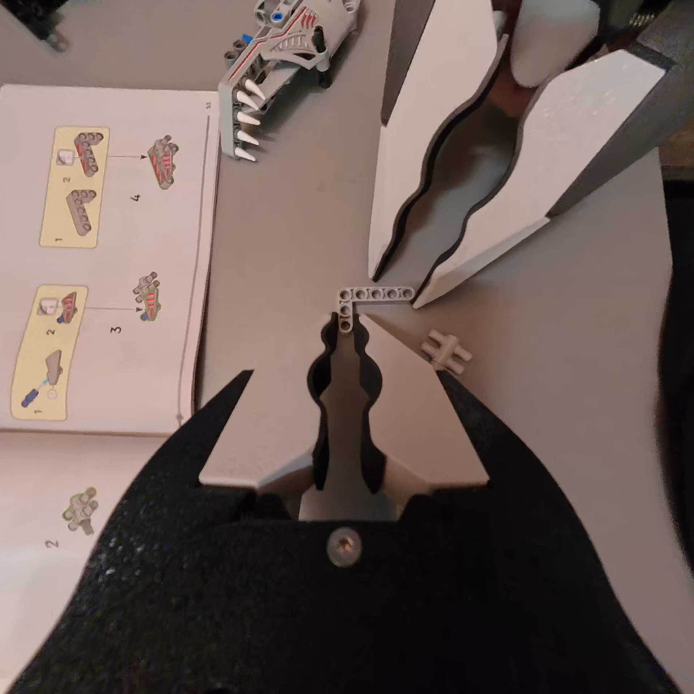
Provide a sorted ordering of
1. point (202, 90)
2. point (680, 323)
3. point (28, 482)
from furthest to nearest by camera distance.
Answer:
point (202, 90) > point (680, 323) > point (28, 482)

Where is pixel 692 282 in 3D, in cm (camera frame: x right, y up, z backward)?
(17.4, 3.3, -14.7)

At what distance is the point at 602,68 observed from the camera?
82mm

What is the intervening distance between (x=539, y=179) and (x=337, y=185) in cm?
10.1

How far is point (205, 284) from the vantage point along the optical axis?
156 millimetres

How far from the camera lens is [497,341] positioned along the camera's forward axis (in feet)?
0.51

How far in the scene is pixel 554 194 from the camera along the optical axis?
0.10 metres

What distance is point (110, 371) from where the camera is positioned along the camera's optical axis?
14.9 cm

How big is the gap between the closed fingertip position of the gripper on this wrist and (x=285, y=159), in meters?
0.10

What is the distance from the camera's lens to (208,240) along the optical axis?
159 millimetres

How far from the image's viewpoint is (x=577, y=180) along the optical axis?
0.313 feet

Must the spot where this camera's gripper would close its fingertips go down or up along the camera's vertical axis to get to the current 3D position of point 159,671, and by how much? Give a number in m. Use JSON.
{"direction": "down", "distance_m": 0.057}

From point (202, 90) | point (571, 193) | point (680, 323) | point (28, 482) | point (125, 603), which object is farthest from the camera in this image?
point (202, 90)

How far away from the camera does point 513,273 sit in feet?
0.52

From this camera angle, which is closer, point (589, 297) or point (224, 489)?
point (224, 489)

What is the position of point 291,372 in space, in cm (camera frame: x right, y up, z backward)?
(-1.8, -0.8, -9.6)

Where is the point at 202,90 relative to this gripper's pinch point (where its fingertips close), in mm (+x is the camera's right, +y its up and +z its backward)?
(-83, 133, -15)

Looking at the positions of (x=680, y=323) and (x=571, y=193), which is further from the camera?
(x=680, y=323)

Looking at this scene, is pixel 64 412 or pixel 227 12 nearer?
pixel 64 412

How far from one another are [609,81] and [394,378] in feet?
0.34

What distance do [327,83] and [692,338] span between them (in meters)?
0.23

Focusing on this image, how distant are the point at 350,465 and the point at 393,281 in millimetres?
99

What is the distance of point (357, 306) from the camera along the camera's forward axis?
0.511 feet

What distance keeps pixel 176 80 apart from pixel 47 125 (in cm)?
7.7

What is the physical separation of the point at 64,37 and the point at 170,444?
260 millimetres

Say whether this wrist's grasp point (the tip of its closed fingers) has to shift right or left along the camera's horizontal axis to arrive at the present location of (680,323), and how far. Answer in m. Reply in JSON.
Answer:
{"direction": "right", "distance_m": 0.167}

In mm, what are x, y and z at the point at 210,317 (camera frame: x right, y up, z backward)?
(-73, 16, -156)
